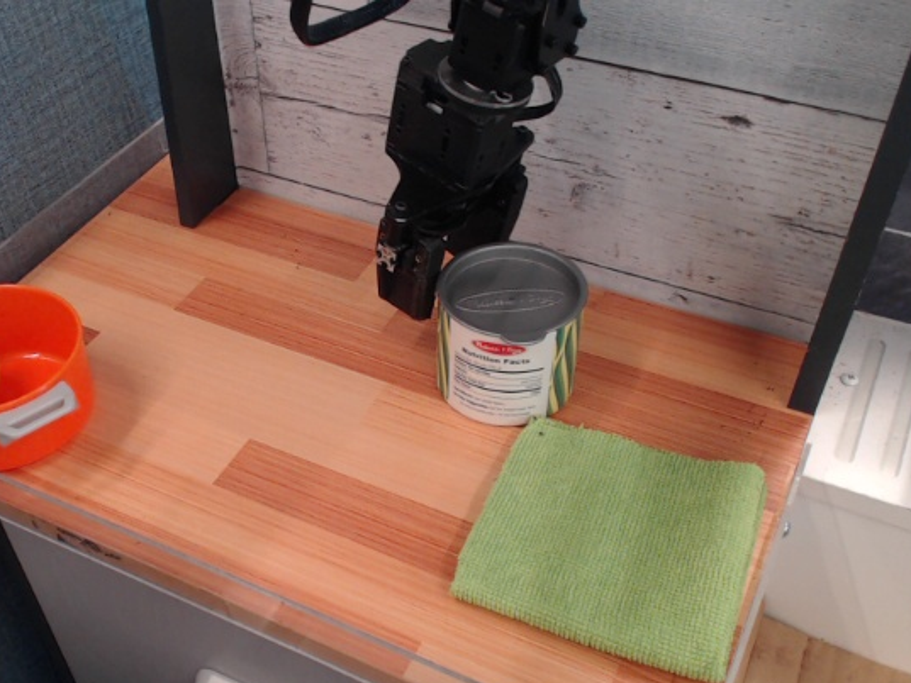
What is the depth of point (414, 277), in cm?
45.2
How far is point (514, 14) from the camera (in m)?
0.39
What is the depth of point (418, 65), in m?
0.42
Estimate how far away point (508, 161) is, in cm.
46.5
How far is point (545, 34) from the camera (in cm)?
39.1
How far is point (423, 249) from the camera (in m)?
0.44
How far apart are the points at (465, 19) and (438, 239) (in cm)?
9.0
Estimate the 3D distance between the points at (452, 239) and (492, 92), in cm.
11.5
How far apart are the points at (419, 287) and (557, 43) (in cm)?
11.6
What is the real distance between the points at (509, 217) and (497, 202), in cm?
1.0
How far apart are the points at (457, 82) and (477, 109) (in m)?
0.01
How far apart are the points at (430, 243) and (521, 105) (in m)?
0.07
